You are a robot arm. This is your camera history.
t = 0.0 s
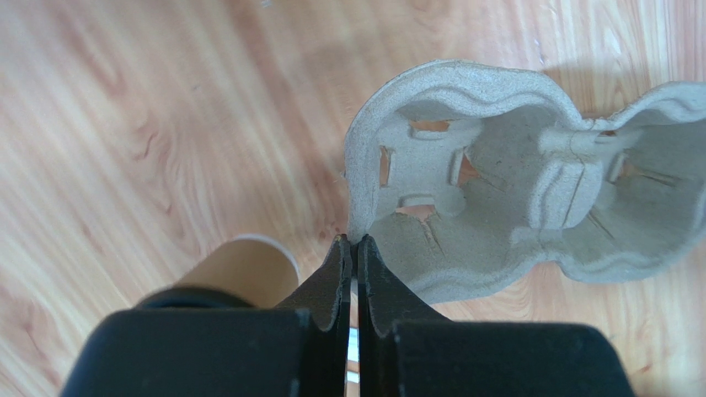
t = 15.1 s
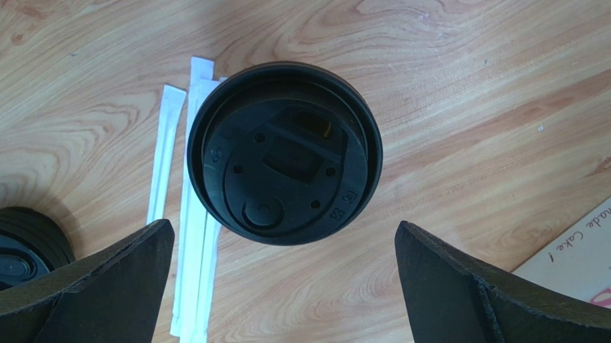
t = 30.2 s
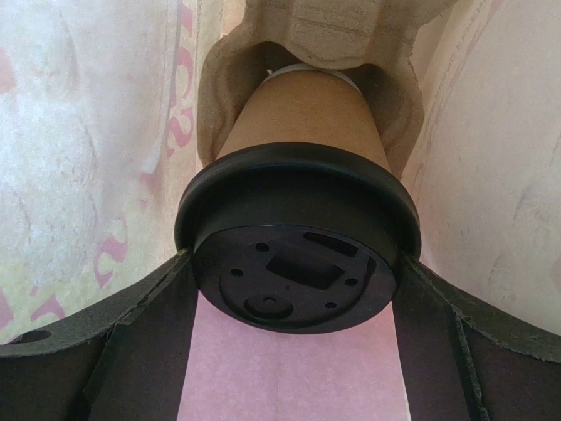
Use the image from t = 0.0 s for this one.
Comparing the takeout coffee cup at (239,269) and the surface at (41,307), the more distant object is the surface at (41,307).
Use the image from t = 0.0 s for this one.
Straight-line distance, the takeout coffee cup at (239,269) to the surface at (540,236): 15.6 centimeters.
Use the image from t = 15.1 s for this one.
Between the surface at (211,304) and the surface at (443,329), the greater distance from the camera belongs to the surface at (211,304).
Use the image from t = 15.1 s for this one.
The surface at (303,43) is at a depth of 25.0 centimeters.
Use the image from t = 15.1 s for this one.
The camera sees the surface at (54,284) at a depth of 8.1 centimeters.
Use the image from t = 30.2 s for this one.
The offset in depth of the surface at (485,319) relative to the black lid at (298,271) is -5.7 centimeters.
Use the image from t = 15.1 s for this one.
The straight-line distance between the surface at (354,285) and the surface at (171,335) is 16.9 centimeters.
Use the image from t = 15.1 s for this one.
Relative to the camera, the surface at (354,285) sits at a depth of 33.0 centimeters.
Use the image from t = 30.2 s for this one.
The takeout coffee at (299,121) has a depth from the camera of 14.9 centimeters.
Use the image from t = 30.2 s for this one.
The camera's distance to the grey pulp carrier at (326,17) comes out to 19.0 centimeters.
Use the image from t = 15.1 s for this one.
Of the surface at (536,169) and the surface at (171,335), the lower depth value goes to the surface at (536,169).
